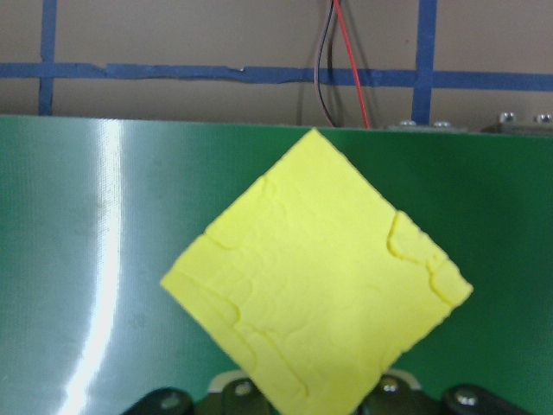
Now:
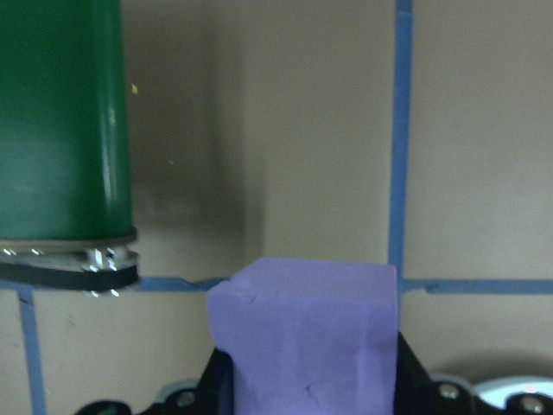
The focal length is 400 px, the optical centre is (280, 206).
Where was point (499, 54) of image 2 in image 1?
out of view
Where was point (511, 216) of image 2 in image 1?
out of view
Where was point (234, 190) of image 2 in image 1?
out of view
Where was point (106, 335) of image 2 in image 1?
out of view
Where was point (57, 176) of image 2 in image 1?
out of view
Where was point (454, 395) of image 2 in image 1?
on the gripper
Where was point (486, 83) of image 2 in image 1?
out of view
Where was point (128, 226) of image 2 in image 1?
out of view
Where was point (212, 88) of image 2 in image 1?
out of view
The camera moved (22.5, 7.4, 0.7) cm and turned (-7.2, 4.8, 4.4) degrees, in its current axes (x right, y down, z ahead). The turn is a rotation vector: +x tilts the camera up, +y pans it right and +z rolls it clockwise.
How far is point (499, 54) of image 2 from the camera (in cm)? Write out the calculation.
Same point in image 1: out of view, so can't triangulate
Depth ≈ 23.3 cm
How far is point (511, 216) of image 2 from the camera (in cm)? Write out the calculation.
Same point in image 1: out of view, so can't triangulate
Depth ≈ 25.0 cm
